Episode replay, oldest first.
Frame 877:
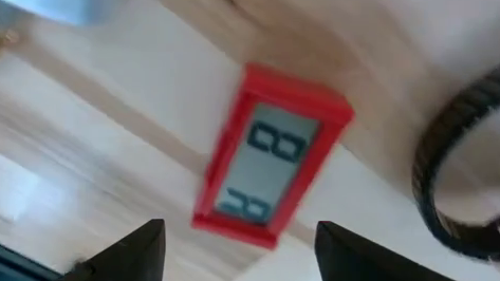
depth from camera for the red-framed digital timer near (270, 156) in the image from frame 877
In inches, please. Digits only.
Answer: 4.5
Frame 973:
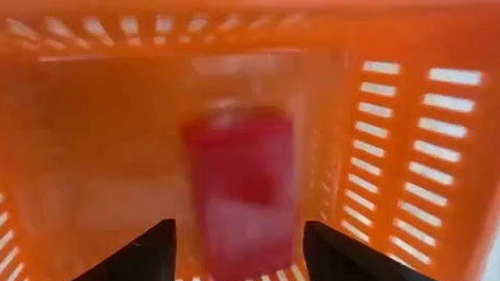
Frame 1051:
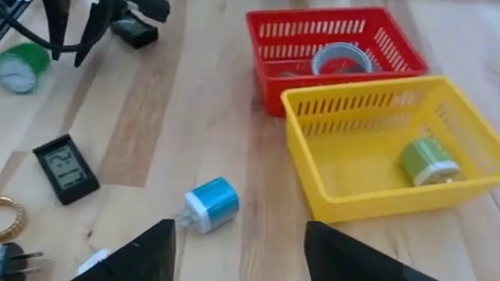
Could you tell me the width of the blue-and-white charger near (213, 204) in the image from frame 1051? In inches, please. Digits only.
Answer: 1.9
